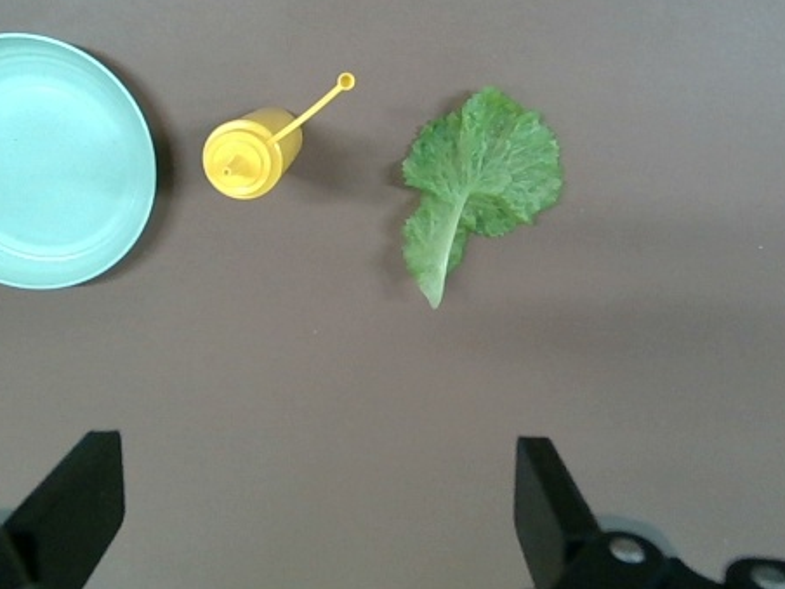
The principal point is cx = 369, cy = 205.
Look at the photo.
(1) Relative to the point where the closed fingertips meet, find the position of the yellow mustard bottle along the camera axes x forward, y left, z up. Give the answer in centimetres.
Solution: [22.3, 5.7, 9.1]
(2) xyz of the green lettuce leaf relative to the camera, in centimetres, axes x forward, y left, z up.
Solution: [52.3, -8.6, 2.3]
